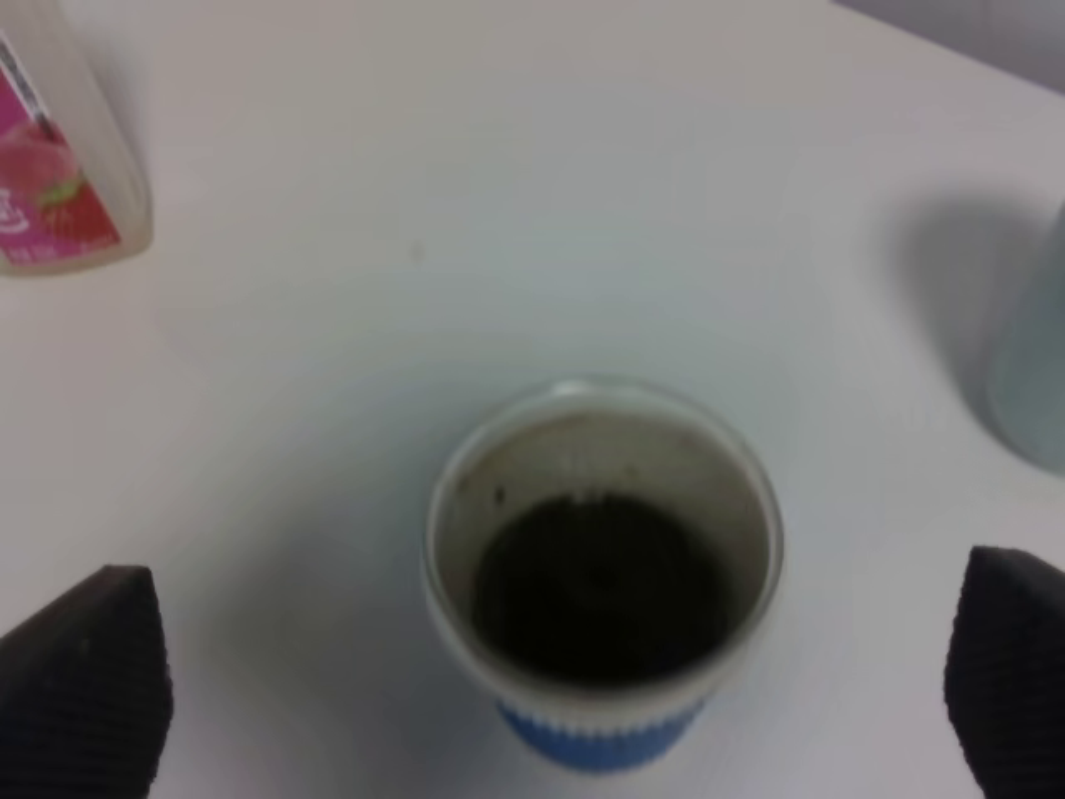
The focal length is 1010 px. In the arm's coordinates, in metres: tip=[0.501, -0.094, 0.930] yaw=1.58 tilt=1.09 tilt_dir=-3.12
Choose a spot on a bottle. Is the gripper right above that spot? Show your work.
Bottle: at (75, 208)
Going straight down, the gripper lands: below the picture
Offset right in the picture ≈ -0.154 m
Offset up in the picture ≈ 0.222 m
Picture right, in the arm's axes = (cos(yaw), sin(yaw)) = (cos(1.58), sin(1.58)) = (-0.009, 1.000)
Picture up, in the arm's axes = (-sin(yaw), cos(yaw)) = (-1.000, -0.009)
Move = offset right × picture right + offset up × picture up = -0.154 × (-0.009, 1.000) + 0.222 × (-1.000, -0.009) = (-0.221, -0.156) m
Goal = tip + move = (0.501, -0.094) + (-0.221, -0.156) = (0.280, -0.250) m
Distance to move = √((-0.221)² + (-0.156)²) = 0.271 m
Lined up (within 0.02 m)? 0.271 ≥ 0.02, so no
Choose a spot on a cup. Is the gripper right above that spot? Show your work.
Cup: at (638, 416)
Going straight down, the gripper lands: below the picture
Offset right in the picture ≈ 0.026 m
Offset up in the picture ≈ 0.104 m
Picture right, in the arm's axes = (cos(yaw), sin(yaw)) = (cos(1.58), sin(1.58)) = (-0.009, 1.000)
Picture up, in the arm's axes = (-sin(yaw), cos(yaw)) = (-1.000, -0.009)
Move = offset right × picture right + offset up × picture up = 0.026 × (-0.009, 1.000) + 0.104 × (-1.000, -0.009) = (-0.104, 0.025) m
Goal = tip + move = (0.501, -0.094) + (-0.104, 0.025) = (0.397, -0.069) m
Distance to move = √((-0.104)² + 0.025²) = 0.107 m
Lined up (within 0.02 m)? 0.107 ≥ 0.02, so no
